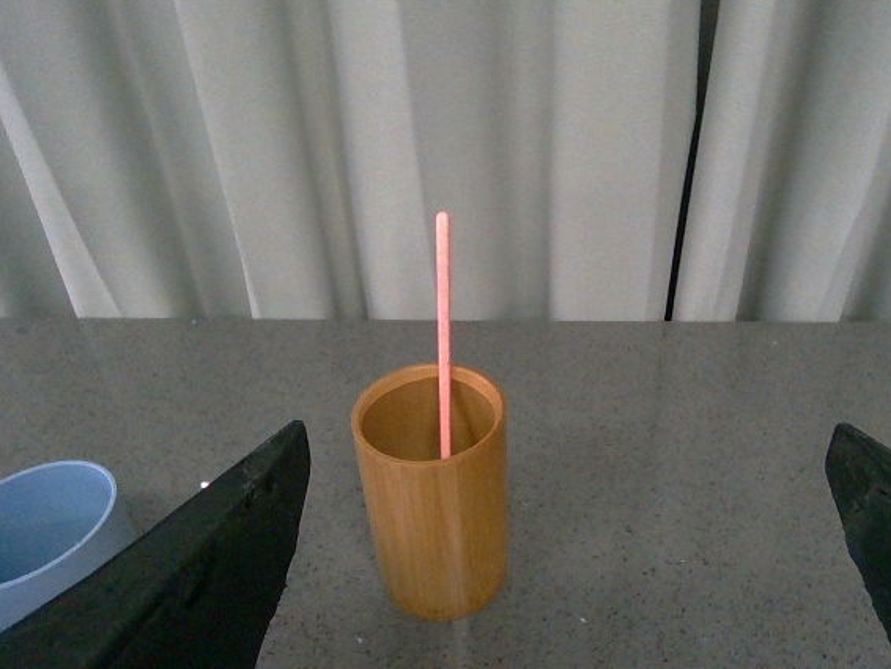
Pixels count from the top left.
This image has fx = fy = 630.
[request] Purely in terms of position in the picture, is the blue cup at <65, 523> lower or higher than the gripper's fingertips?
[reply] Lower.
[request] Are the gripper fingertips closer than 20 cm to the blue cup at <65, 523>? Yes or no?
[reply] No.
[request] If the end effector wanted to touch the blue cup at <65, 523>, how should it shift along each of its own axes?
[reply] Left by 25.1 cm / down by 20.9 cm / forward by 15.8 cm.
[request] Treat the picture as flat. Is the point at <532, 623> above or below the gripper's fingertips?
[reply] Below.
